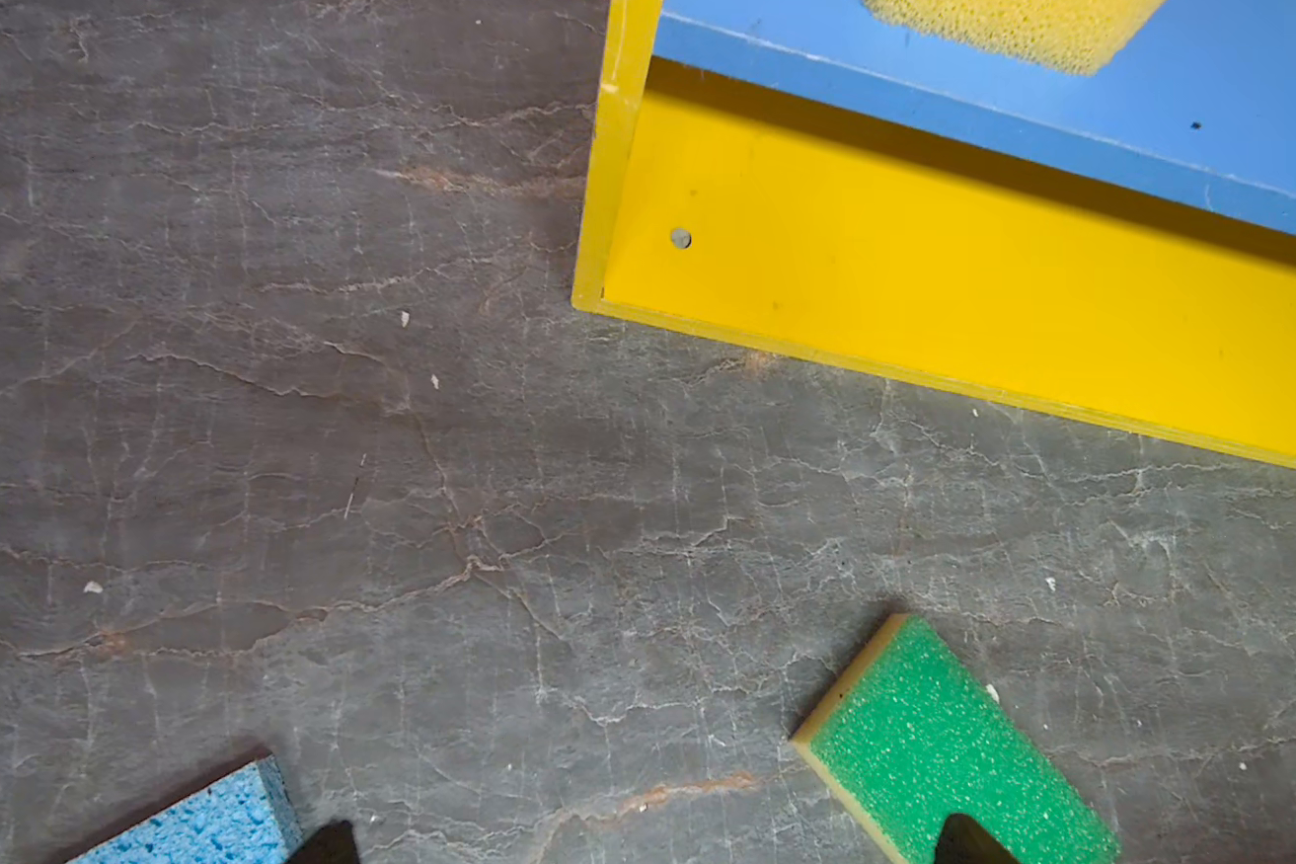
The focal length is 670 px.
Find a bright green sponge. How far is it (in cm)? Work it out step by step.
Position in the image: (912, 746)
Edges: (886, 852), (1020, 733)
Apparent span = √((1020 - 886)² + (852 - 733)²) = 179 px
Real span ≈ 7.0 cm
Depth = focal length × real span / apparent span = 670 × 7.0 / 179 = 26.2 cm
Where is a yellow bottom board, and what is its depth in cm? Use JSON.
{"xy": [879, 248], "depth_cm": 31.5}
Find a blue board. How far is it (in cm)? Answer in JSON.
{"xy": [1255, 58], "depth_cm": 19.3}
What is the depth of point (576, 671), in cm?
25.8
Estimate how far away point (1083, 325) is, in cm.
32.5
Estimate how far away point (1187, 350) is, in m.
0.333
